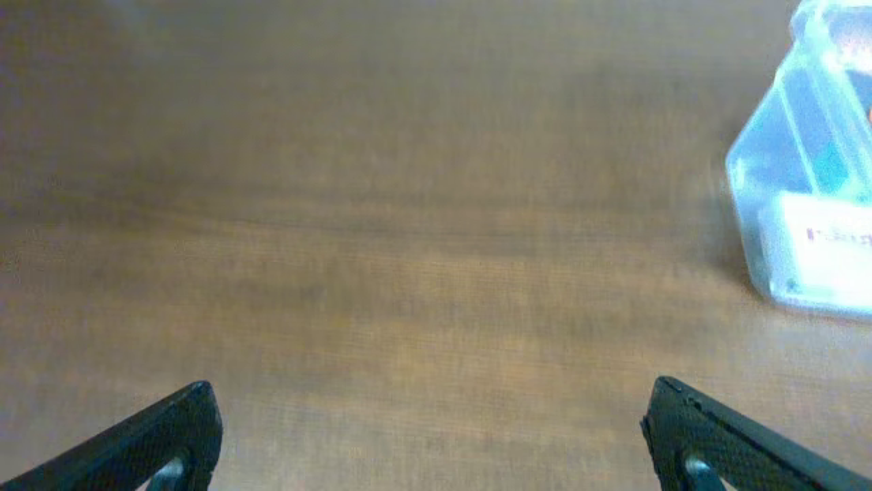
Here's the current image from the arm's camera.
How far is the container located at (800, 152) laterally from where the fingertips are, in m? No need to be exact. 0.19 metres to the right
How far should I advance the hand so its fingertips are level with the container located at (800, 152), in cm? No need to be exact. 16 centimetres
